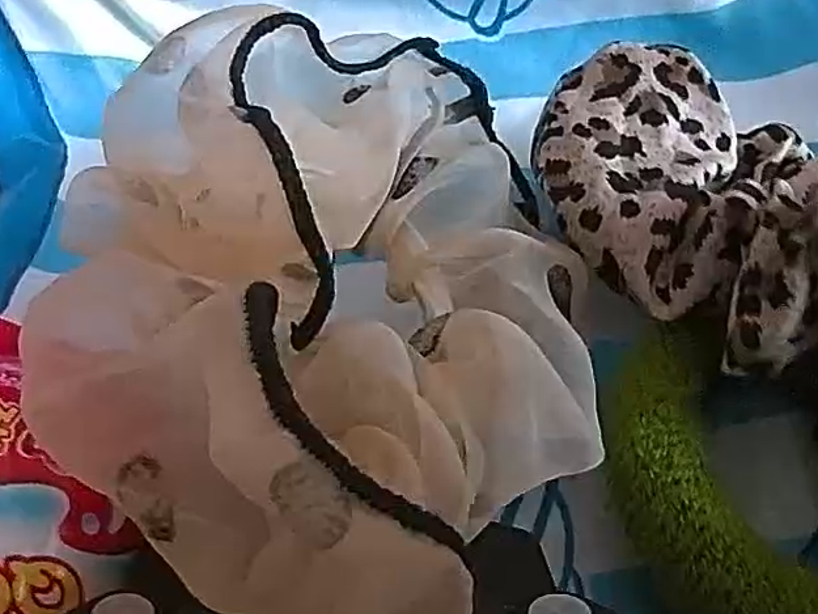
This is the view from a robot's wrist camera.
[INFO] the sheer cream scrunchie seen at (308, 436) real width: 69 mm
